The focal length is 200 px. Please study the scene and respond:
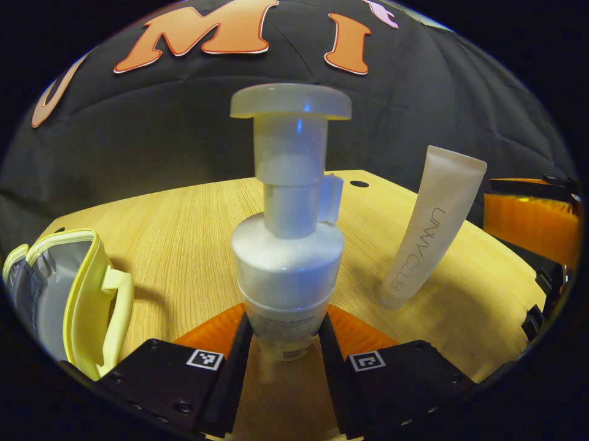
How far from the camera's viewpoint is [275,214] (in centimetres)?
7.4

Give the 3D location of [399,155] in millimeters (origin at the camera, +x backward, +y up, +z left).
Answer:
(-741, 330, -468)

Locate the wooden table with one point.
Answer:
[183, 226]

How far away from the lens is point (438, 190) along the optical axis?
116 millimetres

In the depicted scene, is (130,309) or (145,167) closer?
(130,309)

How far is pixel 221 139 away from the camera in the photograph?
0.428 meters

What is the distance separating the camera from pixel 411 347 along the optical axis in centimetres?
6.1

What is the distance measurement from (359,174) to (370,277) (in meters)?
0.508

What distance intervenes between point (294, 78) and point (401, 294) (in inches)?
22.42

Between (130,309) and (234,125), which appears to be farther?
(234,125)

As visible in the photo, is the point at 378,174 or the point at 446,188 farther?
the point at 378,174

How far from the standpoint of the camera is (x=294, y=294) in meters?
0.074

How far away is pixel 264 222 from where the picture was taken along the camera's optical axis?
0.082m

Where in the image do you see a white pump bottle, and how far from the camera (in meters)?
(287,263), 0.070 meters

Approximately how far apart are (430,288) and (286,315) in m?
0.221

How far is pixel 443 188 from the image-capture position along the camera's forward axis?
0.111 metres

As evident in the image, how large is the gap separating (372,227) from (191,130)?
46.1 cm

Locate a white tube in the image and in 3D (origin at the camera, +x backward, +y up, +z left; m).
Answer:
(433,226), at (-0.126, -0.005, -0.109)

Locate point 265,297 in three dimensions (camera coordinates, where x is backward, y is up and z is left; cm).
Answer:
(-7.8, -3.8, 1.2)

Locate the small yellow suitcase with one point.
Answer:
(78,299)

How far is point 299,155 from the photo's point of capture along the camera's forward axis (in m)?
0.063
